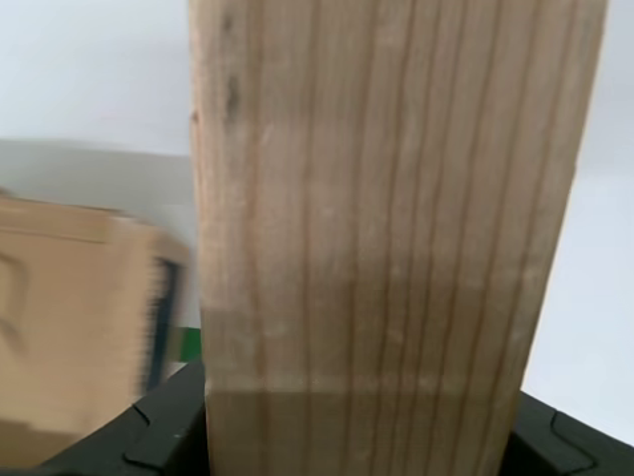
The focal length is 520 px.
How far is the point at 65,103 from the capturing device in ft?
1.423

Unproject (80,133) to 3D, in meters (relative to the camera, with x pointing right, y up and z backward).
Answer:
(-0.197, 0.087, -0.426)

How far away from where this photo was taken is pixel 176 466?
6.2cm

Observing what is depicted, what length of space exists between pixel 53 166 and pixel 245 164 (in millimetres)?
426

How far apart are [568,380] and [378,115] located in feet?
1.111

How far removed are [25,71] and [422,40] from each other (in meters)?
0.490

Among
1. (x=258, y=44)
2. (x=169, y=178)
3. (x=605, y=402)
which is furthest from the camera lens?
(x=169, y=178)

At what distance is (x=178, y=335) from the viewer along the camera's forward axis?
0.370 metres

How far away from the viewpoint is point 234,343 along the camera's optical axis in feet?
0.205

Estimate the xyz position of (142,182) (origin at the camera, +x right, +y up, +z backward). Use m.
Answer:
(-0.139, 0.044, -0.409)

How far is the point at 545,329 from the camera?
0.347 metres

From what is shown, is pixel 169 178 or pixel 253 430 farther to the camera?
pixel 169 178

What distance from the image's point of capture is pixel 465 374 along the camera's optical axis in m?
0.064

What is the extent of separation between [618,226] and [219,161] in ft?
1.175

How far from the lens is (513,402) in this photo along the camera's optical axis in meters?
0.065

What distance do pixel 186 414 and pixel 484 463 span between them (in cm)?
4.1

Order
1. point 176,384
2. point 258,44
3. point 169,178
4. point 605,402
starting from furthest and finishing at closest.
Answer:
1. point 169,178
2. point 605,402
3. point 176,384
4. point 258,44

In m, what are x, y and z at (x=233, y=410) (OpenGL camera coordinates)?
(-0.011, -0.022, -0.065)

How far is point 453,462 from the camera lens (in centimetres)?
6.7

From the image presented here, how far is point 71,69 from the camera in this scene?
0.440 m

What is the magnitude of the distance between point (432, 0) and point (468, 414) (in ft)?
0.155

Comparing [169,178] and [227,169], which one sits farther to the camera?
[169,178]

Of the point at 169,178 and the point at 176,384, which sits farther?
the point at 169,178
